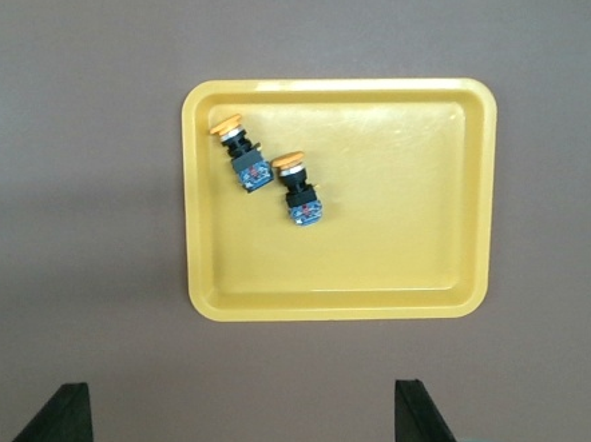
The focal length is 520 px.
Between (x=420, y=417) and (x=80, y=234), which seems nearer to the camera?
(x=420, y=417)

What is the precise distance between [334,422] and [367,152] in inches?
12.87

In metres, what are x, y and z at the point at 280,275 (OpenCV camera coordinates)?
(-0.018, 0.063, 0.600)

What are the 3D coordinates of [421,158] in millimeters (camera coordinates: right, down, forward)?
(140, -70, 579)

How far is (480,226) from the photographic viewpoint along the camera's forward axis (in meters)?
0.575

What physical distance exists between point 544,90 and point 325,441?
48.1 cm

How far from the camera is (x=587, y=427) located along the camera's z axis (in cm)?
64.8

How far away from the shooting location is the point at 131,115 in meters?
0.559

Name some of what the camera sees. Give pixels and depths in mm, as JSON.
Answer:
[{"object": "yellow tray", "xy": [461, 200], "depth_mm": 588}]

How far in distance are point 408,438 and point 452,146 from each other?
0.484 metres

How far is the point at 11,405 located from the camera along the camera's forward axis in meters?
0.618

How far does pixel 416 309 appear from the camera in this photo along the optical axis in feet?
1.928

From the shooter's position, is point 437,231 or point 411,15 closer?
point 411,15

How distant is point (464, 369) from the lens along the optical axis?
62.8 centimetres

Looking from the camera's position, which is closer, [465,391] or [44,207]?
[44,207]

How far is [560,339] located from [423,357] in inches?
6.47

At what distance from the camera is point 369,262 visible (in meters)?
0.600

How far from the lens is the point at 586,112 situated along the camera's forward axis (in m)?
0.575
